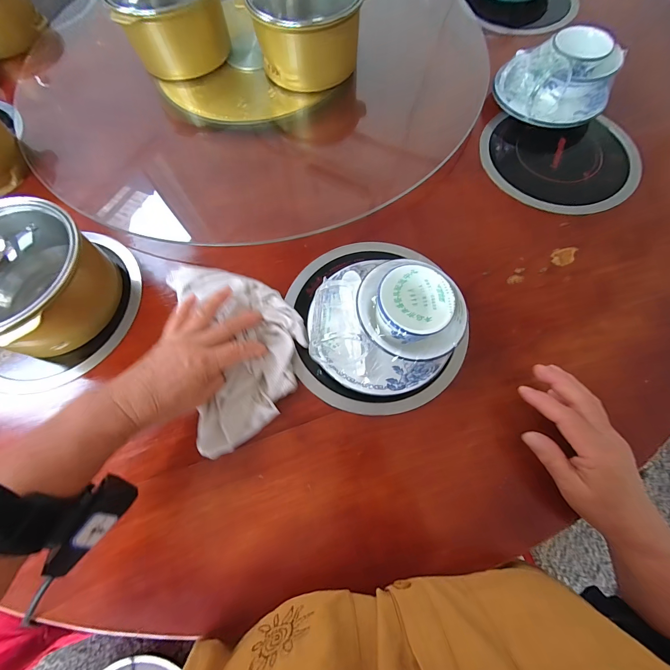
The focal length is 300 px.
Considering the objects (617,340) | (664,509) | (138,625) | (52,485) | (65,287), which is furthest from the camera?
(664,509)

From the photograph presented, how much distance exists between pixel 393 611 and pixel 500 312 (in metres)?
0.310

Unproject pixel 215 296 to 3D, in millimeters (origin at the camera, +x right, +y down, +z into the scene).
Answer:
(-129, -41, 326)

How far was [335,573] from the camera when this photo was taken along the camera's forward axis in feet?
0.941

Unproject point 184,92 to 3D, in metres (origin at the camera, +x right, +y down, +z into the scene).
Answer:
(-0.237, -0.382, 0.478)

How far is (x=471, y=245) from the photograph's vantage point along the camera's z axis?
0.393m

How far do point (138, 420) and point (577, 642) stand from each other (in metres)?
0.341

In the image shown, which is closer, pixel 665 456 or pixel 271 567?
pixel 271 567

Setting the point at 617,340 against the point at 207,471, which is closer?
the point at 207,471

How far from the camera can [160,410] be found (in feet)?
0.865

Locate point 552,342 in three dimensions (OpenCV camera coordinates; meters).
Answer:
(0.248, 0.008, 0.345)

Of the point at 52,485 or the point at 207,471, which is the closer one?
the point at 52,485

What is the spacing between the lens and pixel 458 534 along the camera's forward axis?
28.5 centimetres

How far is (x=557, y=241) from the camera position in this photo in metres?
0.386

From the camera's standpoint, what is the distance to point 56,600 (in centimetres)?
28.3

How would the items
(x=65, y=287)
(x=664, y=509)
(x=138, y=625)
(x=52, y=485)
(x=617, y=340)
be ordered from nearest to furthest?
(x=52, y=485)
(x=138, y=625)
(x=65, y=287)
(x=617, y=340)
(x=664, y=509)

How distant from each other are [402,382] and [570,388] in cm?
15.5

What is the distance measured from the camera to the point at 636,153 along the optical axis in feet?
1.363

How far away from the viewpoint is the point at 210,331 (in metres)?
0.308

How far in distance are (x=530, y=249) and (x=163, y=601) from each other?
546mm

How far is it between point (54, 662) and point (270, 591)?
3.706 ft

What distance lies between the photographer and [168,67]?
0.475 metres

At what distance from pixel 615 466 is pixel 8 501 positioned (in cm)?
44.8
